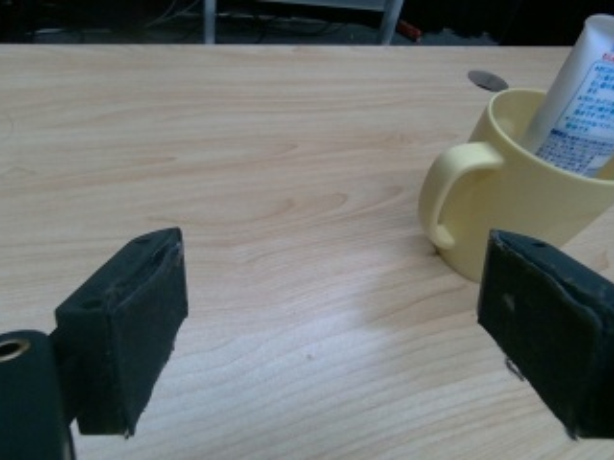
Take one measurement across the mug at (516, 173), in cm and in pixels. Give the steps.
Real span ≈ 8.3 cm
Edge pixels: (476, 127), (572, 237)
Apparent span = √((572 − 476)² + (237 − 127)²) = 146 px
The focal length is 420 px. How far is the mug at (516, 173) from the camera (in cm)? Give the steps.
Depth = focal length × real span / apparent span = 420 × 8.3 / 146 = 23.9 cm
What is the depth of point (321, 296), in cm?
25.1
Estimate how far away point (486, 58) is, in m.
0.527
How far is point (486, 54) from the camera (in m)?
0.537
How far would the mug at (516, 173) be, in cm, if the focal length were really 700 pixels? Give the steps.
Depth = focal length × real span / apparent span = 700 × 8.3 / 146 = 39.8 cm
